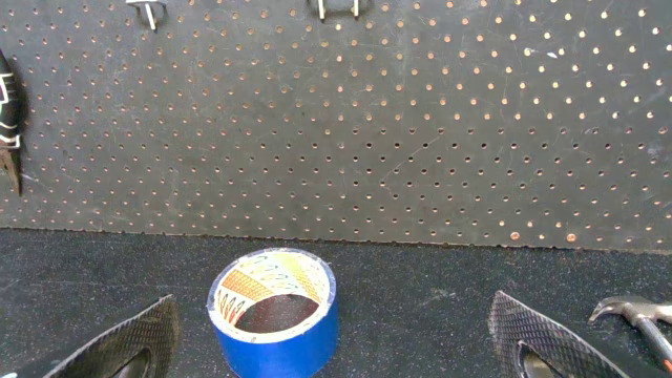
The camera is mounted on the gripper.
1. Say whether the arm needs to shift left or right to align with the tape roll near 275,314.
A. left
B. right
A. left
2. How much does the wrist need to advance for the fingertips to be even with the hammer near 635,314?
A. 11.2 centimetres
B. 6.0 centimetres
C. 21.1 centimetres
A. 11.2 centimetres
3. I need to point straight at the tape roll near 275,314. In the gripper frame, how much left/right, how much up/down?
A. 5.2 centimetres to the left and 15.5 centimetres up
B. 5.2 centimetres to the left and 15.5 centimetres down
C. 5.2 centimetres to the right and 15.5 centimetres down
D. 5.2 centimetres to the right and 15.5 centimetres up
B. 5.2 centimetres to the left and 15.5 centimetres down
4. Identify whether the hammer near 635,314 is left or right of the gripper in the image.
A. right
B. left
A. right
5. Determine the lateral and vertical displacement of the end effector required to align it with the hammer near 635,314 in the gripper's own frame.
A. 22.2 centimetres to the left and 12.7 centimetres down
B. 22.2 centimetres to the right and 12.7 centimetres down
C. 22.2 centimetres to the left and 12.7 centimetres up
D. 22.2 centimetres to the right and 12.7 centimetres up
B. 22.2 centimetres to the right and 12.7 centimetres down
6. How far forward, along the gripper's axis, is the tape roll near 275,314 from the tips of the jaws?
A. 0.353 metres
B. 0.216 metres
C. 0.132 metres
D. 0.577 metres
C. 0.132 metres
